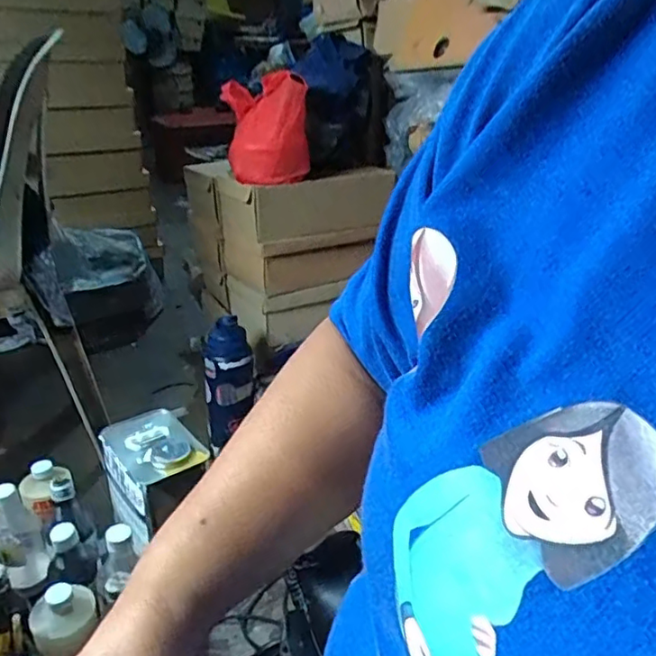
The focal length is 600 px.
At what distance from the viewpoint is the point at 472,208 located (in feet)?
0.673

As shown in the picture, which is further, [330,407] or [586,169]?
[330,407]

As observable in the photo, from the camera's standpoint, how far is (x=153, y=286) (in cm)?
170.5

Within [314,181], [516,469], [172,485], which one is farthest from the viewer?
[314,181]

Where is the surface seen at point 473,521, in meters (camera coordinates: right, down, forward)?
(0.039, 0.051, 0.160)

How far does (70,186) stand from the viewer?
1808mm

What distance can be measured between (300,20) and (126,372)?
1.778 m

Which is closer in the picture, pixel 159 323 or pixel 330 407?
pixel 330 407

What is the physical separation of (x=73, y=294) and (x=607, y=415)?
1511 mm

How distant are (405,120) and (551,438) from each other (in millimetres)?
1138

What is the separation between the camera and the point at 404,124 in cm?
121.0

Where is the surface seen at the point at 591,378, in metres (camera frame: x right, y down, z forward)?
(0.072, 0.014, 0.164)

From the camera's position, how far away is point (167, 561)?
0.293m

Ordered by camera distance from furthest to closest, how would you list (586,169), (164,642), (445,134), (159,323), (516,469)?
(159,323) → (164,642) → (445,134) → (586,169) → (516,469)

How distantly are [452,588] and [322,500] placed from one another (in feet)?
0.576

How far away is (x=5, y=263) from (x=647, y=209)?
950 mm

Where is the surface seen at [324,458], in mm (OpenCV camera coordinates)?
(-2, 70, 325)

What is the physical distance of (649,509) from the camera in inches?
5.52

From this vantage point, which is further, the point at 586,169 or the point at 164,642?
the point at 164,642

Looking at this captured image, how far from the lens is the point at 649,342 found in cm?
15.8

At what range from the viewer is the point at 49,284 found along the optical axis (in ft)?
3.378

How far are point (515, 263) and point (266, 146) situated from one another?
3.073 feet

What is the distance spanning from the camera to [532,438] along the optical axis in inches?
6.47
